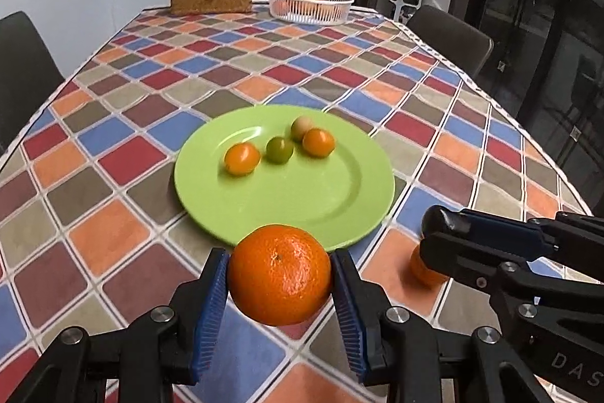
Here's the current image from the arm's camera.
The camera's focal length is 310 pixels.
Question: distance from camera to the small green round fruit at (278, 149), in millimetres?
Answer: 323

Question: Find which of the large orange at (278, 275) and the green plate at (337, 197) lies farther from the camera.
Answer: green plate

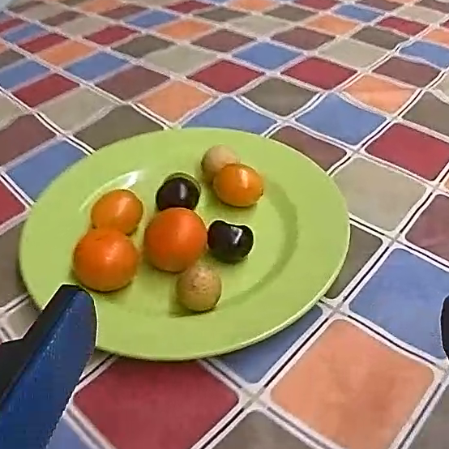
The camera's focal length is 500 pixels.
Question: distance from camera to the big orange at (177, 234), in millimetres?
Answer: 291

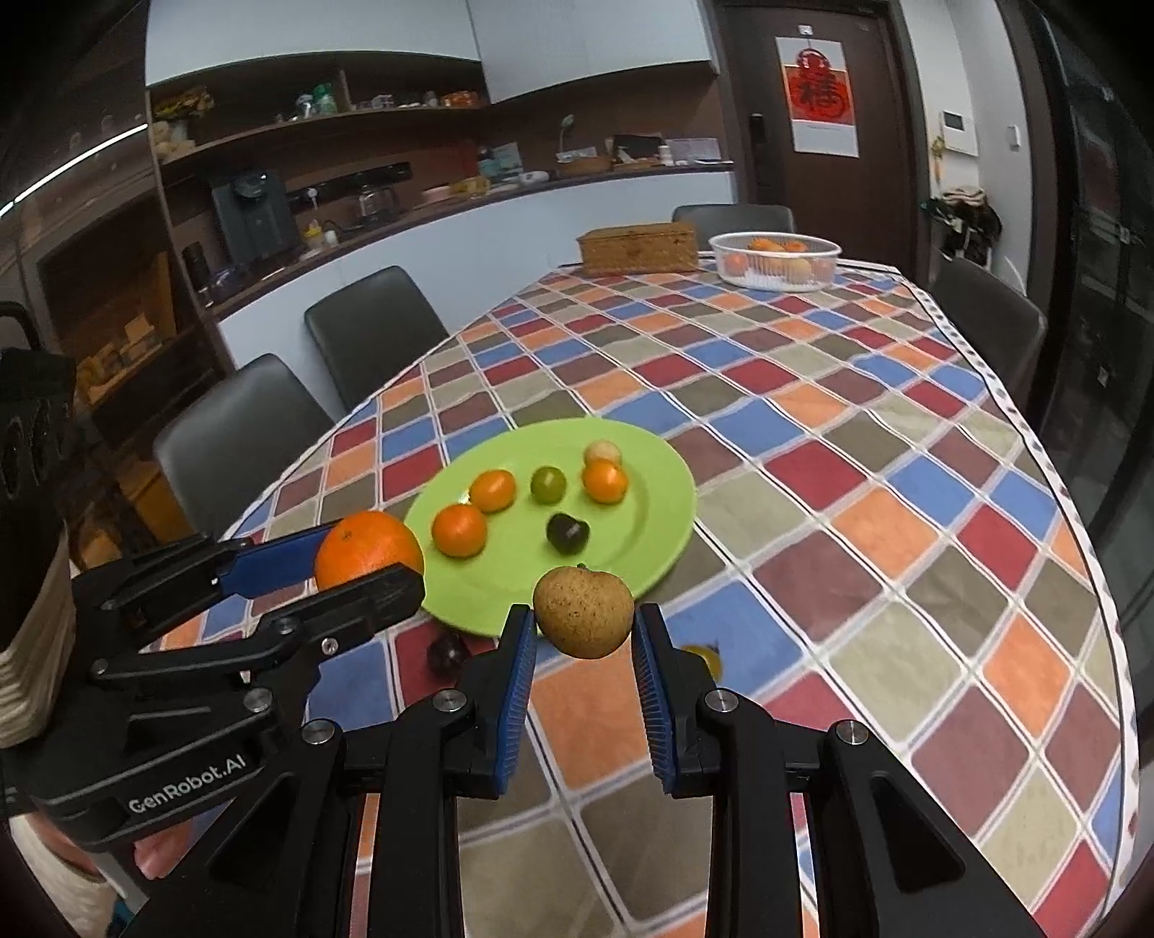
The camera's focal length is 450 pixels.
Question: distance from camera to the green plate at (639, 535), in millimetres?
Answer: 290

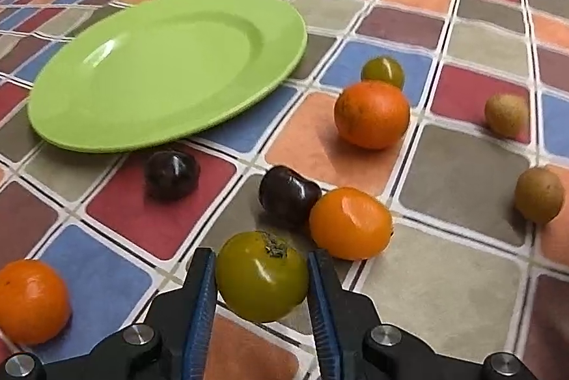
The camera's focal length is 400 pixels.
Question: distance from camera to the green plate at (169, 67), in millimetres?
Answer: 297

